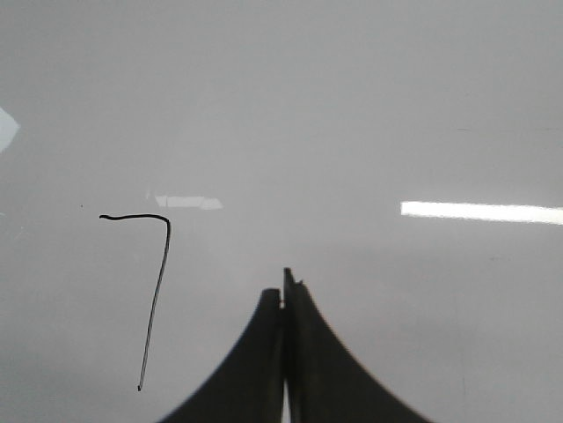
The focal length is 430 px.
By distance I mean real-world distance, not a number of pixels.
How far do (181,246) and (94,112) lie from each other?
0.19 meters

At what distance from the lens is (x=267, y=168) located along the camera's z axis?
1.337ft

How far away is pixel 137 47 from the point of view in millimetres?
477

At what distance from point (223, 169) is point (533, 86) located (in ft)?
0.89

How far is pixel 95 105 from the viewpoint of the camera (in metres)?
0.49

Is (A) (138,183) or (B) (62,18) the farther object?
(B) (62,18)

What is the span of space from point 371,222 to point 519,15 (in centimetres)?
20.4

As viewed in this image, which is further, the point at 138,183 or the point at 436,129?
the point at 138,183

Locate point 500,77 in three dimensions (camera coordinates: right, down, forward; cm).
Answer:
(17.7, -9.9, 35.0)

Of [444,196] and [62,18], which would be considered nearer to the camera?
[444,196]

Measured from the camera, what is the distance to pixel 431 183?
1.166ft

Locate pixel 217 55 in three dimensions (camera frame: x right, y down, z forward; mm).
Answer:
(-62, -148, 443)

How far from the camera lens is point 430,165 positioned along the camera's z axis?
0.36 meters

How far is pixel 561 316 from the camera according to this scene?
31.1 cm

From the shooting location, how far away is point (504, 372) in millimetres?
318

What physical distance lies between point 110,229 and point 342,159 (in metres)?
0.26

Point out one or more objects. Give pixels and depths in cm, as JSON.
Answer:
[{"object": "bare whiteboard", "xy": [396, 106], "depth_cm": 37.5}]

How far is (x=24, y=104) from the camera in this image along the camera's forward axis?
1.708 ft
